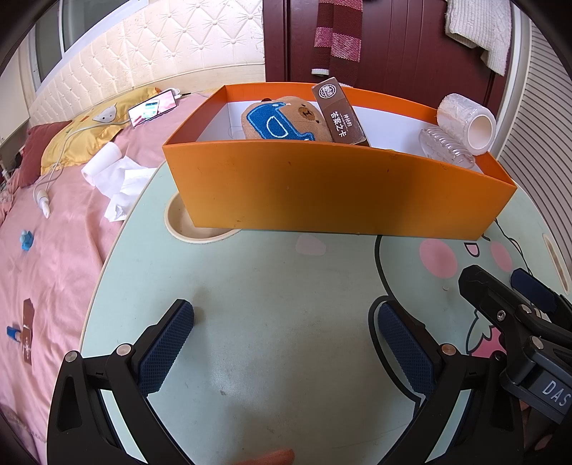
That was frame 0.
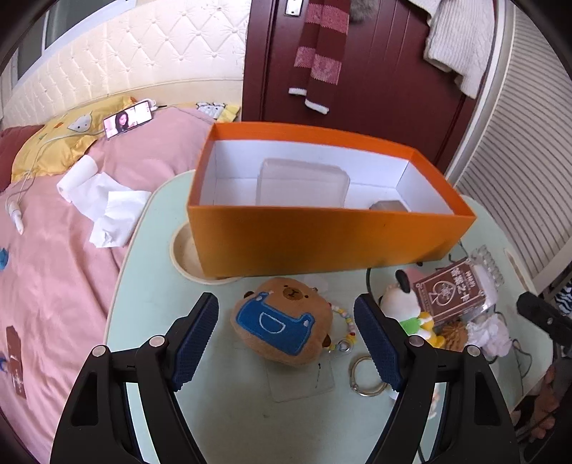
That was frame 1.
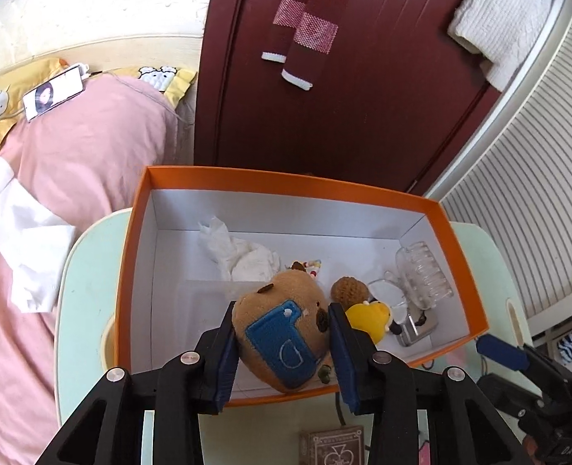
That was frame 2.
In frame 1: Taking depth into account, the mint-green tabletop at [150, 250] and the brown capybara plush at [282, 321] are 128mm apart.
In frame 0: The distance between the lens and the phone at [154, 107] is 499mm.
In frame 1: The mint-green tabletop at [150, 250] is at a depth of 161mm.
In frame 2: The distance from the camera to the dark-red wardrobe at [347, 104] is 597mm.
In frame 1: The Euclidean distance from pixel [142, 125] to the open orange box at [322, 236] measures 640mm.
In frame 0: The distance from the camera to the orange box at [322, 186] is 109mm.
